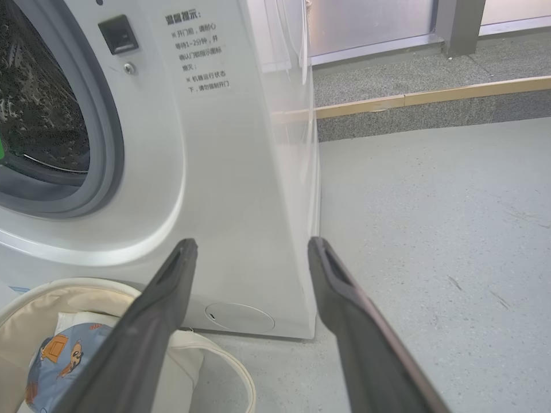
From where this photo was taken, how far away is the washing machine at (231,172)? (in metres) About 0.221m from the camera.
Point (37,60) nearer to the lens than the raised ledge at (460,91)? Reply YES or NO. YES
Compute the norm of the vector from the washing machine at (231,172) to the raised ledge at (460,91). (in metres) approx 0.739m
Depth ordering question: point (264,200) in front of point (304,57) relative to the camera? Reply YES or NO. YES
I'm wondering how far point (304,57) is from point (313,327). (in metres) roughly 0.398m
How far do you reckon point (29,280) is from point (37,60)? (in metres) ~0.405m
I want to know how far point (81,328) is from the camera. (in metres) It's 0.384m away.
How much farther from the camera is point (313,327) than point (269,35)? (in metres) by 0.233m
